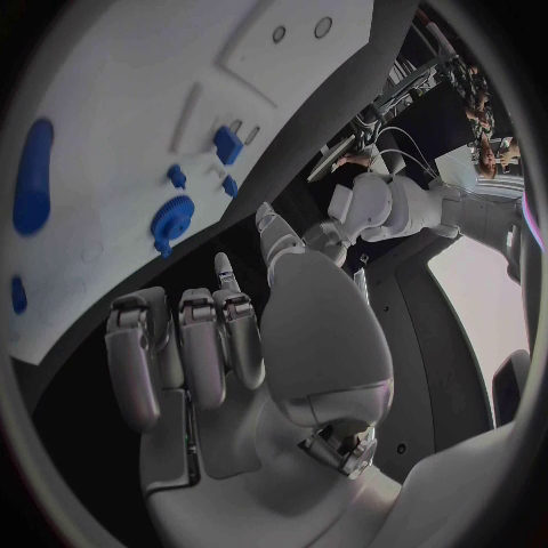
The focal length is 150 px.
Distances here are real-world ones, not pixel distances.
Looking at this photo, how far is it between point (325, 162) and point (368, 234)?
1.429m

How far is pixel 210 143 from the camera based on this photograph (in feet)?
0.383

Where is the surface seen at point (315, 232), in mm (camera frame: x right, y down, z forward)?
(91, -66, 291)

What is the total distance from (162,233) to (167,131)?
107 mm

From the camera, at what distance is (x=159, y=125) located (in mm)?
68

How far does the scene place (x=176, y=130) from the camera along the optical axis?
8.4cm

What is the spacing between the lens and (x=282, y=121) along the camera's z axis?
0.180m

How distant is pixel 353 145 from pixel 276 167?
163.7cm

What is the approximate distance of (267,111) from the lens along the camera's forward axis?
13.8 cm

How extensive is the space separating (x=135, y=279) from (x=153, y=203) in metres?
0.145

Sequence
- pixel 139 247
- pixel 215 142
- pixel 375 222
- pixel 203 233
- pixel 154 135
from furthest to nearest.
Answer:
1. pixel 203 233
2. pixel 375 222
3. pixel 139 247
4. pixel 215 142
5. pixel 154 135

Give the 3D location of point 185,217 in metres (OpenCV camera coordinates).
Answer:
(-0.105, -0.057, 0.169)

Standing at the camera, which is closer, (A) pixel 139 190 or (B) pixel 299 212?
(A) pixel 139 190

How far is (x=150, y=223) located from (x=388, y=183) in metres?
0.391

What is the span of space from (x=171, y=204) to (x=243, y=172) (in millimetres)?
142

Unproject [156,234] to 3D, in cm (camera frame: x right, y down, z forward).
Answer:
(-13.5, -3.8, 15.2)

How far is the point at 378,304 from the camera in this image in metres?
1.990

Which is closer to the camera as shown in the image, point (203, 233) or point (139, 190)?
point (139, 190)

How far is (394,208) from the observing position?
218 mm

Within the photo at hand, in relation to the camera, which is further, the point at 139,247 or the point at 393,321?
the point at 393,321

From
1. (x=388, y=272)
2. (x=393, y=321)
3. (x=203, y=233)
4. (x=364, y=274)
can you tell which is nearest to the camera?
(x=203, y=233)

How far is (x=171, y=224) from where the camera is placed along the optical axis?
157 mm

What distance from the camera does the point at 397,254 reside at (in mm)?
2279
